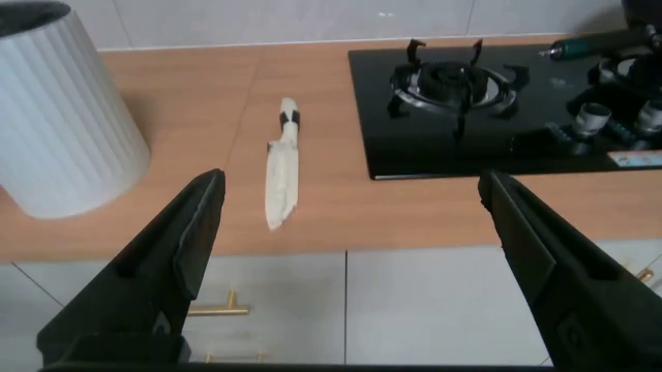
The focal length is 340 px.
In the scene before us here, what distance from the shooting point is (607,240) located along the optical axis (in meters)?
0.359

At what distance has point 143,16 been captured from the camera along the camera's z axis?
0.727m

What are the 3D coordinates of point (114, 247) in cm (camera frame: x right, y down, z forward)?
(-24.4, 7.2, 37.9)

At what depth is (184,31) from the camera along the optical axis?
750 millimetres

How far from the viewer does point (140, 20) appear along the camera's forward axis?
732 millimetres

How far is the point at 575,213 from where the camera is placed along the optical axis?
1.235 ft

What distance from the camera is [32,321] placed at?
1.625ft

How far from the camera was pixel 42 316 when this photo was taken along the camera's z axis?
0.482 meters

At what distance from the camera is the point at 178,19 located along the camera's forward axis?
73.3cm

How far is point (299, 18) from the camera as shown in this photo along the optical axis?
0.741 m

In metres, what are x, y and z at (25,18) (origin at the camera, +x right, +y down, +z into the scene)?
(-0.315, -0.171, 0.348)
